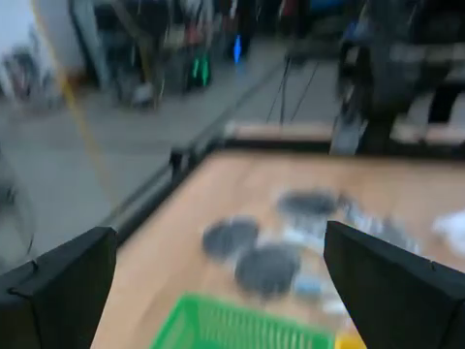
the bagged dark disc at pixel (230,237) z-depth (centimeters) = 48.4
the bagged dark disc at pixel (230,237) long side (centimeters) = 9.7
